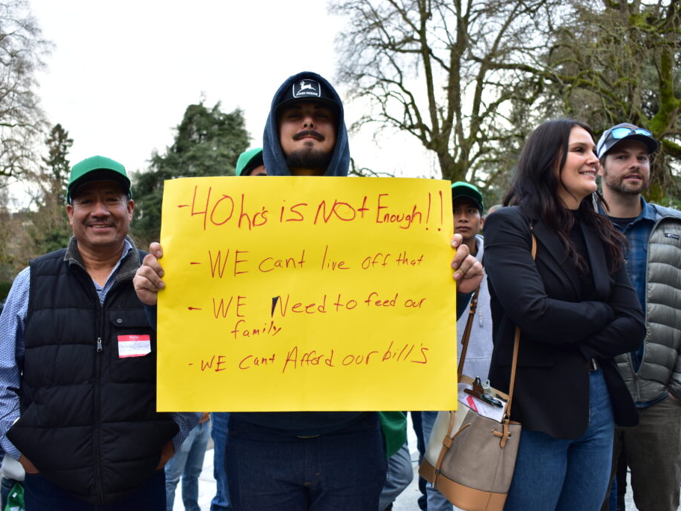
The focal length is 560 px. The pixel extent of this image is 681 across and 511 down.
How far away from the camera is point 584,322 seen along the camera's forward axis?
1.87 metres

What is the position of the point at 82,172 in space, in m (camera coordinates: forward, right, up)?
(2.13, -1.00, 0.32)

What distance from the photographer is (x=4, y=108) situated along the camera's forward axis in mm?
18797

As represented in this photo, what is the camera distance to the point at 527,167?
2.21 metres

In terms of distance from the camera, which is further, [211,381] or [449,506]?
[449,506]

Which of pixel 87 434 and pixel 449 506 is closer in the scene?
pixel 87 434

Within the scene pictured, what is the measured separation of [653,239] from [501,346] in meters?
1.18

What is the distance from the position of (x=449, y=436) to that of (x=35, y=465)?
57.3 inches

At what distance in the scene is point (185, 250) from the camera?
5.36ft

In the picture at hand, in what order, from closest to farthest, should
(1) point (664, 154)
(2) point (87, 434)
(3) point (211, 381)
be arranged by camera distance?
(3) point (211, 381)
(2) point (87, 434)
(1) point (664, 154)

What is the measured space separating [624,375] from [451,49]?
12.5 m

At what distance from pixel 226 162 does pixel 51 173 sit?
12938 mm

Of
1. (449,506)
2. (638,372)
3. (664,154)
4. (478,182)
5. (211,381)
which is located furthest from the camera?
(478,182)

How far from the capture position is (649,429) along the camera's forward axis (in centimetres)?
256

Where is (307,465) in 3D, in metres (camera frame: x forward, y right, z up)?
(1.63, -0.10, -0.61)

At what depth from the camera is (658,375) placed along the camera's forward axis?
2552 millimetres

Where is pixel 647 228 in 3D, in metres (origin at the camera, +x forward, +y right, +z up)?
(2.72, 1.47, 0.13)

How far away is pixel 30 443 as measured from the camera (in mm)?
1884

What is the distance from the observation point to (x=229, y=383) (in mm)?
1604

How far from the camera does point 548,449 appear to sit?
1.91 metres

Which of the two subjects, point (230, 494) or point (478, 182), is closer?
point (230, 494)

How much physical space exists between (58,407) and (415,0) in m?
14.8

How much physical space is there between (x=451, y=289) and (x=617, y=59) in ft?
27.4
